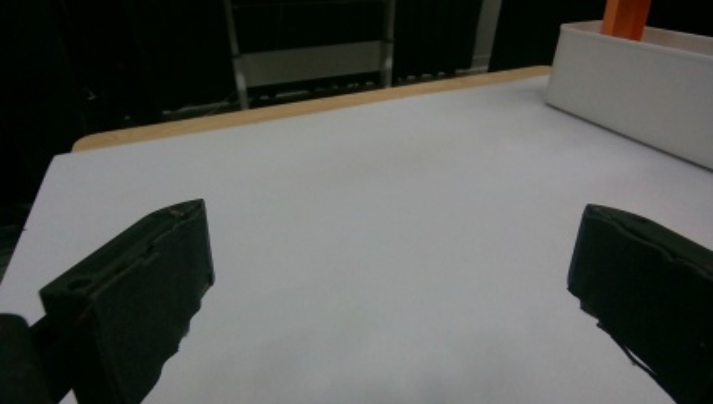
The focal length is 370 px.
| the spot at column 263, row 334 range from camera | 19.7 centimetres |
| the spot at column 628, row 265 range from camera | 7.3 centimetres |
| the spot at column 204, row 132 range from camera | 40.4 centimetres |
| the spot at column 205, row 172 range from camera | 33.2 centimetres |
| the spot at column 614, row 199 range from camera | 30.5 centimetres |
